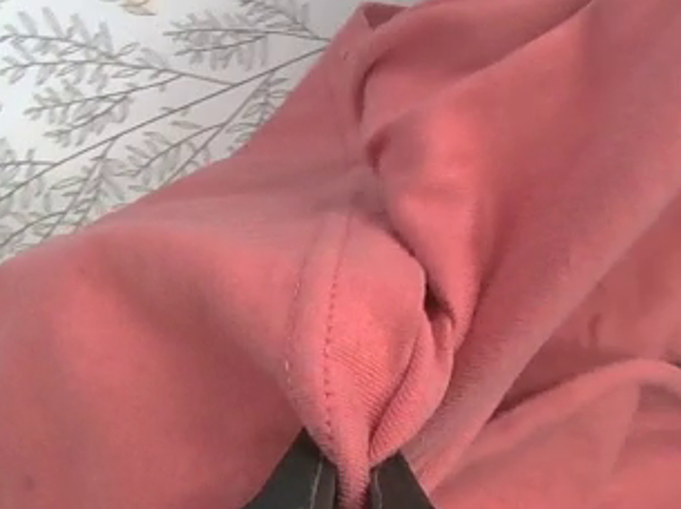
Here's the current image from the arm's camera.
### How distant is point (x=590, y=351) from point (x=106, y=409)?
(A) 38 cm
(B) 18 cm
(B)

### Tell me the distance from the viewpoint to point (x=139, y=146).
(A) 41 cm
(B) 29 cm
(C) 20 cm
(B)

### How far away from the viewer does point (x=590, y=351) sit?
(A) 29 cm
(B) 15 cm
(C) 8 cm
(D) 54 cm
(A)

### Point (x=369, y=507) further away than point (x=286, y=244)?
(A) Yes
(B) No
(B)

### What depth does the camera see point (x=101, y=347) at?
(A) 16 cm
(B) 24 cm
(A)

